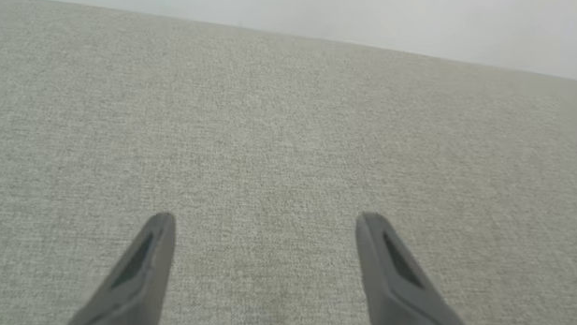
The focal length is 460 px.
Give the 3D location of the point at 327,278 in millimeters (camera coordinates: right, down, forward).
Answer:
(14, 44, 174)

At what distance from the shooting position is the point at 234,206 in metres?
0.191

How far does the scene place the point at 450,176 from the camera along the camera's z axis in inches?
9.50

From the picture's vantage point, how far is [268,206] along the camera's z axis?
195 millimetres

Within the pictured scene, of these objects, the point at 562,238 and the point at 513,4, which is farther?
the point at 513,4

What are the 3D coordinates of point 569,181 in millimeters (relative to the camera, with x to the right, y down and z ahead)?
(160, 11, 269)

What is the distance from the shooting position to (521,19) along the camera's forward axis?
603 mm

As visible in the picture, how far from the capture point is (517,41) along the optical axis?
24.50 inches

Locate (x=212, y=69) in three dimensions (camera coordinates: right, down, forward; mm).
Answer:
(-48, -57, 281)

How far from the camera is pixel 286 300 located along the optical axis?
163 millimetres

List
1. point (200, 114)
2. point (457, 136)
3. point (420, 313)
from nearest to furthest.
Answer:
1. point (420, 313)
2. point (200, 114)
3. point (457, 136)

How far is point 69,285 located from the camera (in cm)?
14.8

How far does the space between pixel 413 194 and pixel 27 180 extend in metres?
0.172

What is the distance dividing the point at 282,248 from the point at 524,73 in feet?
1.159

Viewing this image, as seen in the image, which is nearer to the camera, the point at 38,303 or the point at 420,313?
the point at 420,313

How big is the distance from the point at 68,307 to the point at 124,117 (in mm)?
106

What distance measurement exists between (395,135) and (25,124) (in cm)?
19.1

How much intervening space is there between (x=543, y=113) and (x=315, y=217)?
0.775ft

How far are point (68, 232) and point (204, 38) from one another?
0.644ft

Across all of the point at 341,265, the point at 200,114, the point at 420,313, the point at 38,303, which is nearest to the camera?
the point at 420,313

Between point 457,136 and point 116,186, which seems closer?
point 116,186

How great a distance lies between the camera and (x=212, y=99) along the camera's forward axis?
25.1cm

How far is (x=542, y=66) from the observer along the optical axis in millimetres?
652
